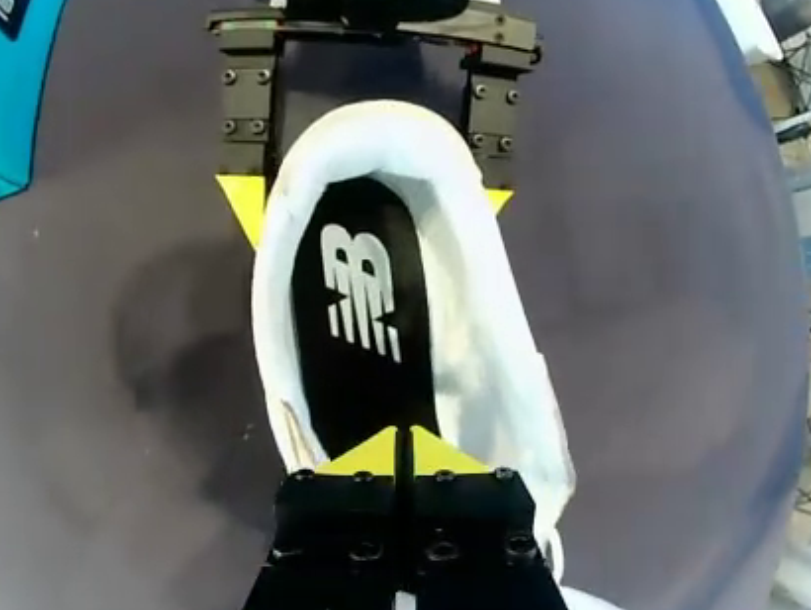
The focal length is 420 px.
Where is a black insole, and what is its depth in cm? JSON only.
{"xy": [359, 290], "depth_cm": 17.0}
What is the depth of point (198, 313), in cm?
18.9
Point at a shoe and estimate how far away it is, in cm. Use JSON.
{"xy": [390, 319], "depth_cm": 17.4}
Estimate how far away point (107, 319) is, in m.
0.178
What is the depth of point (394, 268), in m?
0.177
